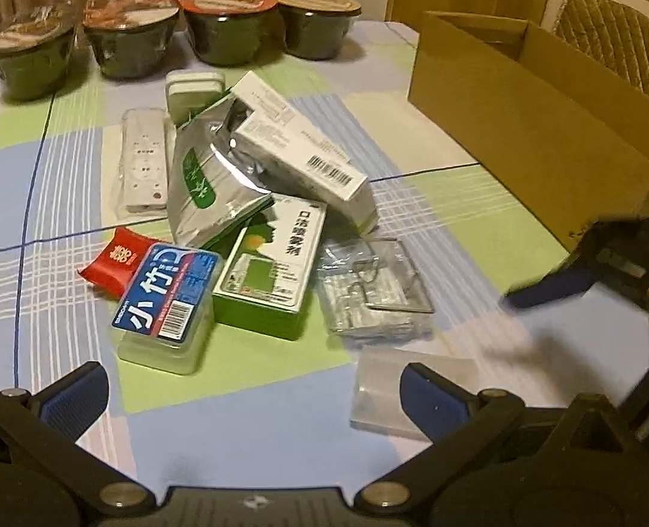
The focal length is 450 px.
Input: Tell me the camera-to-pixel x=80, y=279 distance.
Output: 29.9 cm
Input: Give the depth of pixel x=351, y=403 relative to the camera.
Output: 26.3 cm
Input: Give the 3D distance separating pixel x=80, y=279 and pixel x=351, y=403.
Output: 21.4 cm
